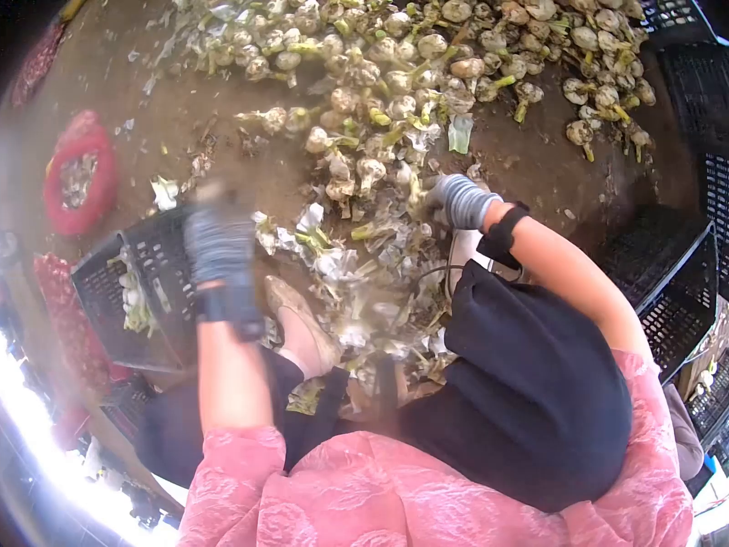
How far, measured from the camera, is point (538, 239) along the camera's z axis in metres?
0.283

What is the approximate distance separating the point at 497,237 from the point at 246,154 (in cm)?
46.3

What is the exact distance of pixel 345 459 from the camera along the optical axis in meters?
0.238

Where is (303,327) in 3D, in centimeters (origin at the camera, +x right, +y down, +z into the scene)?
(-11.5, 10.1, 51.6)

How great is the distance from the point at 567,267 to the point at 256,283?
54.6 centimetres

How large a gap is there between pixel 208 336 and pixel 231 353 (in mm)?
31

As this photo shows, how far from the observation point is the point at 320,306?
1.931 feet

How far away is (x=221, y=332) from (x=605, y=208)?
0.715m

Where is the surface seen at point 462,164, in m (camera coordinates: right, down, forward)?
(0.167, -0.194, 0.445)

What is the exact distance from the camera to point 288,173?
49.4cm

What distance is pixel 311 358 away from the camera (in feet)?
1.656

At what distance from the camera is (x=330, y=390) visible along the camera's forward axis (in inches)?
14.72

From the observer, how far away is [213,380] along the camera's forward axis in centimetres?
25.8

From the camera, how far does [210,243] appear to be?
26.9 centimetres

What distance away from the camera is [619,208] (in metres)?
0.417

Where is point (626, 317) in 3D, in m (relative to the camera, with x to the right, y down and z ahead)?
(0.265, 0.040, 0.188)

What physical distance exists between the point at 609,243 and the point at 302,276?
67.8 centimetres
